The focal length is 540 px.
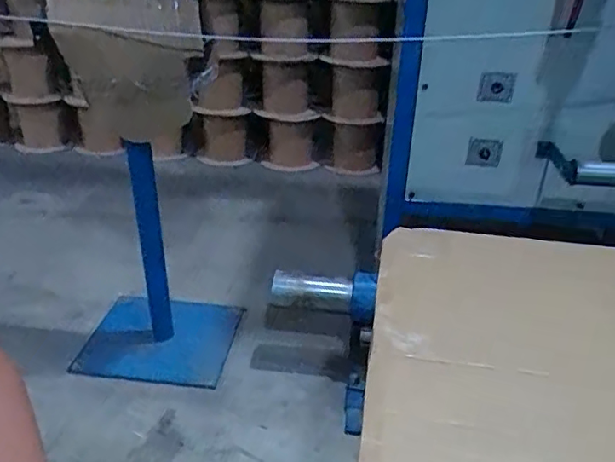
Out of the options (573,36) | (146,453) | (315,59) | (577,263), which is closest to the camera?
(577,263)

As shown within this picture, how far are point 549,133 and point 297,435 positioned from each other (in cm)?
115.4

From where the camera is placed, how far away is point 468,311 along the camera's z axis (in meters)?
0.841

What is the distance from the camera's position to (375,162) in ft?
8.854

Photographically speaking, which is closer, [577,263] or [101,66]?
[577,263]

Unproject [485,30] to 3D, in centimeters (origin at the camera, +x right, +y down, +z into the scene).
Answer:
(35.3, -39.8, 107.9)

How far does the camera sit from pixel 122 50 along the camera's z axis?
1.338 metres

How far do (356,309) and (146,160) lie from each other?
2.416 ft

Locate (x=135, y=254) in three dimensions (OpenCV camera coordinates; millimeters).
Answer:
(-726, 99, 2300)

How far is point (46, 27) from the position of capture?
1258 mm

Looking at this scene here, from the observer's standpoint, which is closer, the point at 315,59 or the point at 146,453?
the point at 146,453

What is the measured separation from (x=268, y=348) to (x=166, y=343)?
341 mm

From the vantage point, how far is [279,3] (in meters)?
2.303

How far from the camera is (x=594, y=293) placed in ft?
2.602

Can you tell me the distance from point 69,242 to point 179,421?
1.224 meters

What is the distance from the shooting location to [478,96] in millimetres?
1511

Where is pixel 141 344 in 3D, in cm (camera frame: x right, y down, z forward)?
(-54.0, 37.1, 177.1)

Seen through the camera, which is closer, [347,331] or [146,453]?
[146,453]

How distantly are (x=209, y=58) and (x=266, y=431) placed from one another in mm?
975

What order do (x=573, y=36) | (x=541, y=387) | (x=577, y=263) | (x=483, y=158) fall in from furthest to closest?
(x=483, y=158), (x=573, y=36), (x=577, y=263), (x=541, y=387)

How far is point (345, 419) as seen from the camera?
1473 millimetres

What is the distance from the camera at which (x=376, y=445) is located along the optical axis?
54.1 cm

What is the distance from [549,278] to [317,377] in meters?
0.934
